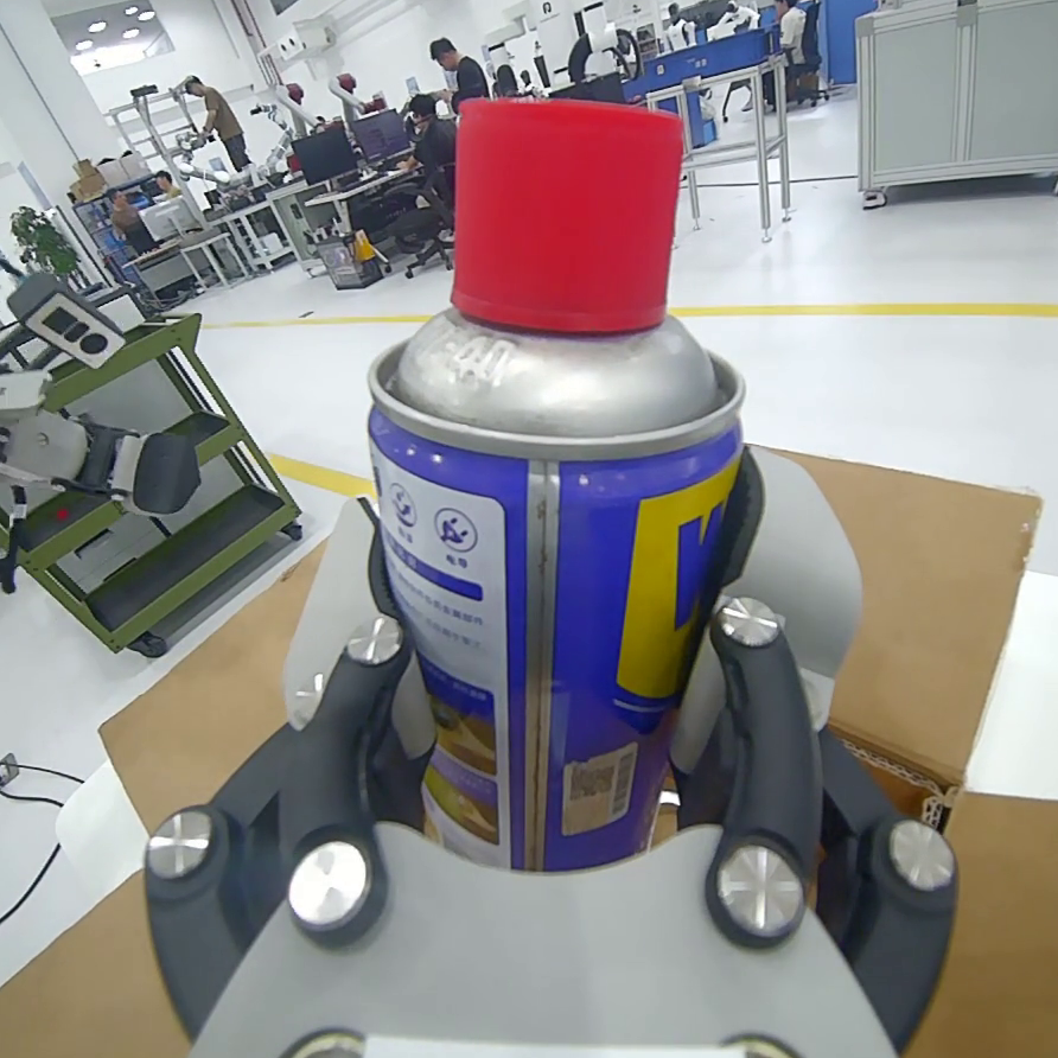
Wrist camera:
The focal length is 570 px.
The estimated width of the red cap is 0.031 m.
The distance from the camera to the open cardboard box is 0.244 m.
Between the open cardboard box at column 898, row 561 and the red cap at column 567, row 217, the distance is 0.234 m.
